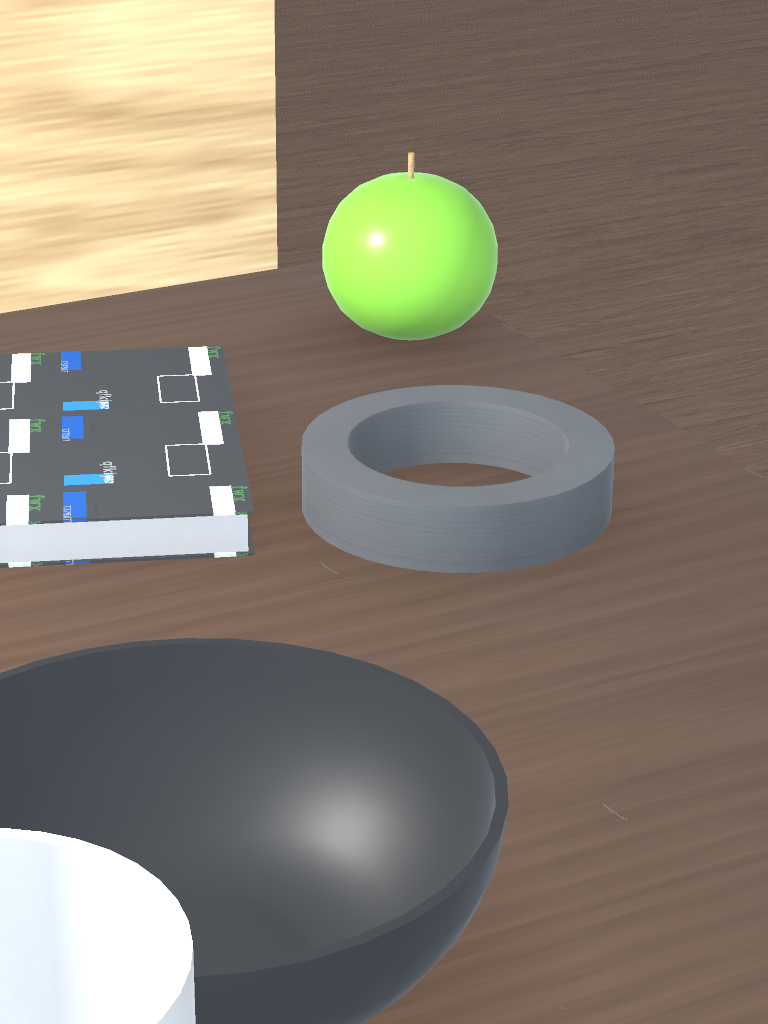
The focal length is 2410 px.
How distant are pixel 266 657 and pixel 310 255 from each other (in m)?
3.15

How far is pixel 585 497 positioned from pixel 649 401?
7.937 ft

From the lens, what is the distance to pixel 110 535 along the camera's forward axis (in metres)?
0.79

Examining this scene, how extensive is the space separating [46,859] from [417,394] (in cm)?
44.8

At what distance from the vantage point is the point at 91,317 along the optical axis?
100.7 cm

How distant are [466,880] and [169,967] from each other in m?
0.12

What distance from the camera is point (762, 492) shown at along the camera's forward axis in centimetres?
84.7

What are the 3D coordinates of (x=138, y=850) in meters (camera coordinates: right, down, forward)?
(-0.063, 0.087, 0.617)

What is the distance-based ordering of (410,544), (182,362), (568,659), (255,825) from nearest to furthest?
(255,825)
(568,659)
(410,544)
(182,362)

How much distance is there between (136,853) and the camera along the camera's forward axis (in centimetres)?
61.7

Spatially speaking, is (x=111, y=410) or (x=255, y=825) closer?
(x=255, y=825)

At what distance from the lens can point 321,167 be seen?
4184 millimetres

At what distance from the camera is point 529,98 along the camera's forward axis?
4620 mm

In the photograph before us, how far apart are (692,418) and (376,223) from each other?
7.316 feet

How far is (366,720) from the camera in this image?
61.7 centimetres

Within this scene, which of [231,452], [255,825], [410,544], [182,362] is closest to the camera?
[255,825]

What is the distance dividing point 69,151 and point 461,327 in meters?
0.25

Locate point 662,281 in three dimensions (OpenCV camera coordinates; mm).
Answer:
(422, -349, 3641)

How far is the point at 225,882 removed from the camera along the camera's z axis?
2.003 ft

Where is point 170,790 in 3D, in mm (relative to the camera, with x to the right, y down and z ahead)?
(-56, 72, 626)

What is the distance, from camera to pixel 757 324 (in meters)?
3.47
